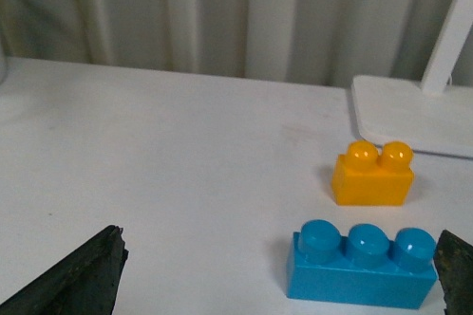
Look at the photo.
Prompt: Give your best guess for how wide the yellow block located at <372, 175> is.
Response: Roughly 0.071 m.

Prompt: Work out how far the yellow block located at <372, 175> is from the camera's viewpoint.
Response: Roughly 0.338 m.

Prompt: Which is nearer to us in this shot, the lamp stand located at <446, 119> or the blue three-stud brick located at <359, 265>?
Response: The blue three-stud brick.

